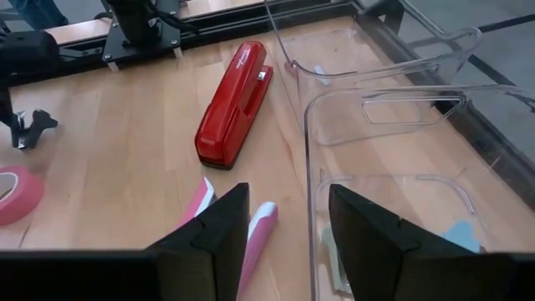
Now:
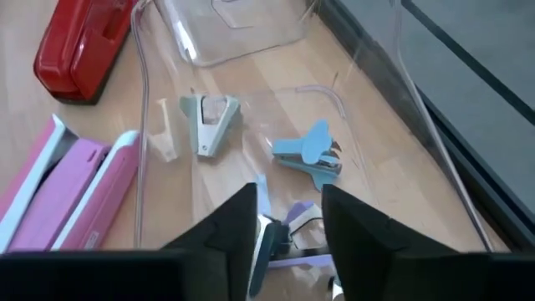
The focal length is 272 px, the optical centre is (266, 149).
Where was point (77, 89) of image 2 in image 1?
[222, 157]
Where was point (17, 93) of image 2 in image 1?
[171, 153]
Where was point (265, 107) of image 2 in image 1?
[386, 191]
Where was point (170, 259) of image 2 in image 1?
on the gripper
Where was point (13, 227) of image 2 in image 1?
hidden
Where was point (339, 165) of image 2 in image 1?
hidden
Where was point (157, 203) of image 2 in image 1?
[283, 274]
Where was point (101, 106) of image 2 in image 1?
[234, 171]
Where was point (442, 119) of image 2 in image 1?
out of view
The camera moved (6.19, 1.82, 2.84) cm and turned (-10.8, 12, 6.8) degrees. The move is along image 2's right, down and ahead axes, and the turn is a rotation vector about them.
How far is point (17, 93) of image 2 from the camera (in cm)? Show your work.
In image 1: (171, 153)
Lens distortion: small
Corrected for the turn = (171, 153) rotated by (10.8, -12, -6.8) degrees = (97, 115)
Shift in x = 97 - 17 = 80 px
Pixels from centre = 97 - 266 = -169 px
Depth = (focal length × move right - pixels from centre × move ahead) / shift = (272 × 6.19 - (-169) × 2.84) / 80 = (1683.68 - (-479.96)) / 80 = 2163.64 / 80 = 27.0 cm
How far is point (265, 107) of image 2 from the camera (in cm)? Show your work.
In image 1: (386, 191)
Lens distortion: small
Corrected for the turn = (386, 191) rotated by (10.8, -12, -6.8) degrees = (323, 128)
Shift in x = 323 - 265 = 58 px
Pixels from centre = 323 - 266 = 57 px
Depth = (focal length × move right - pixels from centre × move ahead) / shift = (272 × 6.19 - 57 × 2.84) / 58 = (1683.68 - 161.88) / 58 = 1521.8 / 58 = 26.2 cm
